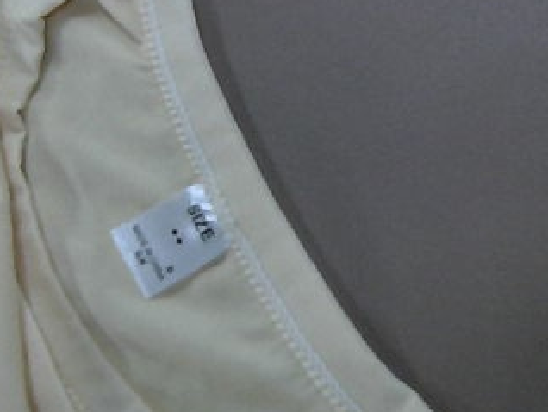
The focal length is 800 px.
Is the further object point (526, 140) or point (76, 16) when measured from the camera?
point (76, 16)

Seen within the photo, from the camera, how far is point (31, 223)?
8.95 inches

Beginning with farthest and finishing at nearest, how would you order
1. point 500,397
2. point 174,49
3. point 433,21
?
point 174,49 > point 433,21 > point 500,397

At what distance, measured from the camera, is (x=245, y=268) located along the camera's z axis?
20.4 centimetres

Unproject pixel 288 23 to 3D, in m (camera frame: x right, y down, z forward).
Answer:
(0.004, -0.049, 0.214)

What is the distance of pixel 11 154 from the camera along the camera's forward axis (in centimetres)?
23.7

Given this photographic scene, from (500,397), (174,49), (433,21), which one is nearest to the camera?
(500,397)

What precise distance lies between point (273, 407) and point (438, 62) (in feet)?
0.308

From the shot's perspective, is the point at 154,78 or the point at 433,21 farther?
the point at 154,78

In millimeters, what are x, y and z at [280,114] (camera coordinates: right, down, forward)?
(2, -24, 210)

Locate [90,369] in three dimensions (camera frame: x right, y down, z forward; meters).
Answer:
(-0.046, 0.041, 0.211)

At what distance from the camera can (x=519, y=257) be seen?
18.2 centimetres

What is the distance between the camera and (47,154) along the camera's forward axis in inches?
9.13

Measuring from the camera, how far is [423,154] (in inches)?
7.65

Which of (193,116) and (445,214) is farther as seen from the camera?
(193,116)

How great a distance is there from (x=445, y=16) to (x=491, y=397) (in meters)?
0.094

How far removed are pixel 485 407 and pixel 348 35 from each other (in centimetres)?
9.9

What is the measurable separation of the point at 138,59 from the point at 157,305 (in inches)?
2.71

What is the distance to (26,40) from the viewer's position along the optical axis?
9.44 inches

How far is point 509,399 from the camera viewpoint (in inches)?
7.00

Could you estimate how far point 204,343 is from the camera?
20.3 centimetres

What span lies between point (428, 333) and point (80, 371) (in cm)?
8.9

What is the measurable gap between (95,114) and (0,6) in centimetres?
5.2
